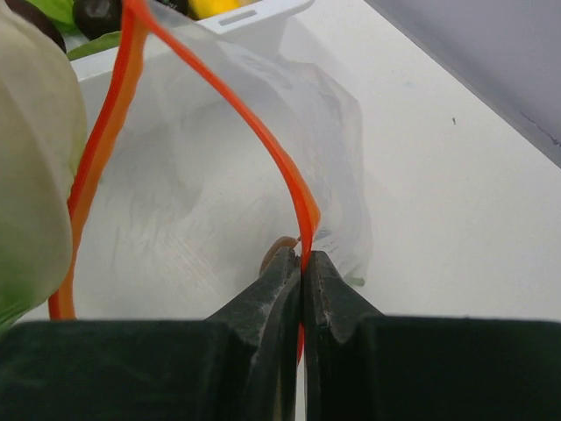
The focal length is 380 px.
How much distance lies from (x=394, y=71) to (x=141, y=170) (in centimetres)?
38.1

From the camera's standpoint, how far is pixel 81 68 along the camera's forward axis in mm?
298

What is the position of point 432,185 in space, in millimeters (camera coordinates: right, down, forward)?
(198, -33, 479)

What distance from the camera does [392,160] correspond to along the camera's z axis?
486 millimetres

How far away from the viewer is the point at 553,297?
43.6 centimetres

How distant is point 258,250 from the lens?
0.414 metres

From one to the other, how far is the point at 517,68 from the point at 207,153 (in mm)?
463

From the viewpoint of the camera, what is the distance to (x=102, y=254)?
0.392m

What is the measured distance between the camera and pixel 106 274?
38.4 centimetres

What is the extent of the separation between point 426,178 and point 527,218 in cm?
14.7

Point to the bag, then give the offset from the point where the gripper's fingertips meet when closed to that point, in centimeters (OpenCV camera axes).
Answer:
(202, 193), offset (-9.5, -3.7, 28.2)

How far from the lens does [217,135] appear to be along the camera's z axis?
46.1 centimetres

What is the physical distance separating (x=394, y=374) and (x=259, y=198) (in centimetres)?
40.7

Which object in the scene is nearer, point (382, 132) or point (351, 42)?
point (382, 132)

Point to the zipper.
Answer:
[310, 224]

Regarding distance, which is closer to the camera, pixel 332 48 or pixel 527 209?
pixel 527 209

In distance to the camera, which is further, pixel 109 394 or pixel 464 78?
pixel 464 78

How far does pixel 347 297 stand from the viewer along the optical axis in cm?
9.6

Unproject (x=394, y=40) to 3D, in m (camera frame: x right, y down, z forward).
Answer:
(0.177, -0.265, 0.574)
